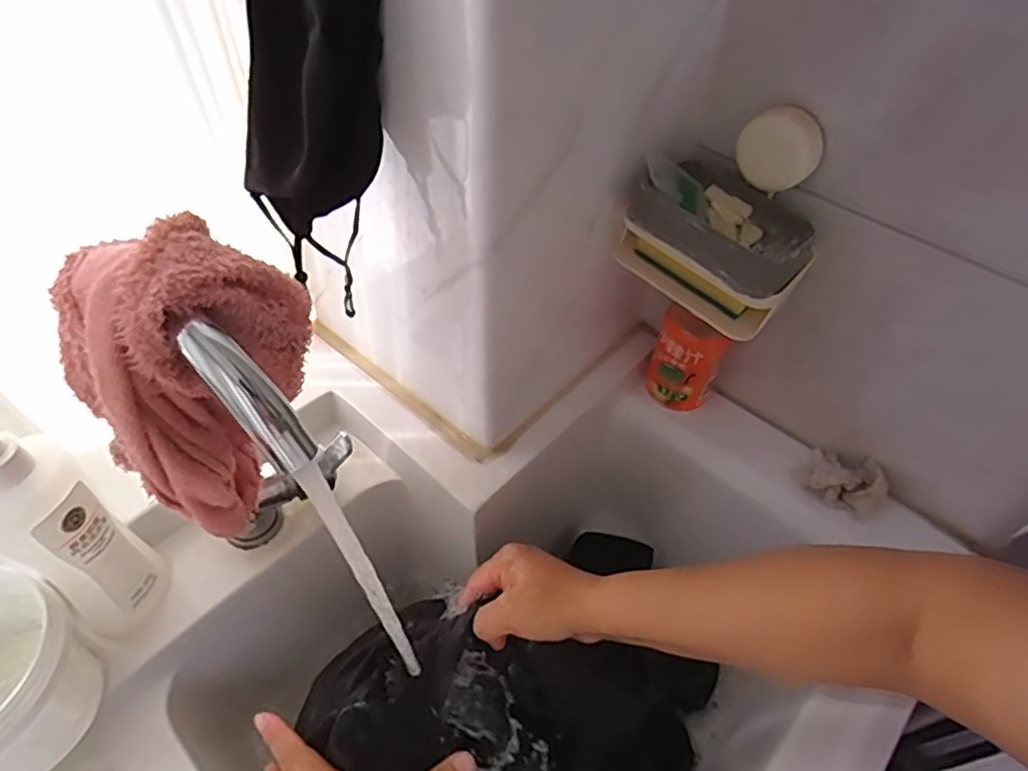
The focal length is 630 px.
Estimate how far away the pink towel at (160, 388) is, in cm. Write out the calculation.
Opposite edges: (189, 211), (189, 519)
True span ~ 16.2 cm
Span in pixels = 519 - 211 = 308 px
Distance = focal length * true span / span in pixels = 630 * 16.2 / 308 = 33.1 cm
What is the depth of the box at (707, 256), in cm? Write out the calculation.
Opposite edges: (631, 180), (793, 290)
True span ~ 14.6 cm
Span in pixels = sqrt((793 - 631)**2 + (290 - 180)**2) = 196 px
Distance = focal length * true span / span in pixels = 630 * 14.6 / 196 = 46.9 cm
